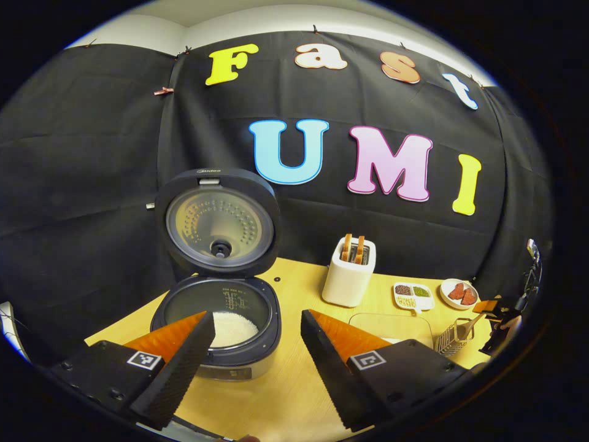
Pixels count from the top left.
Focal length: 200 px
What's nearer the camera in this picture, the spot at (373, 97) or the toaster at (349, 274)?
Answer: toaster at (349, 274)
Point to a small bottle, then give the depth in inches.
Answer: not in this picture
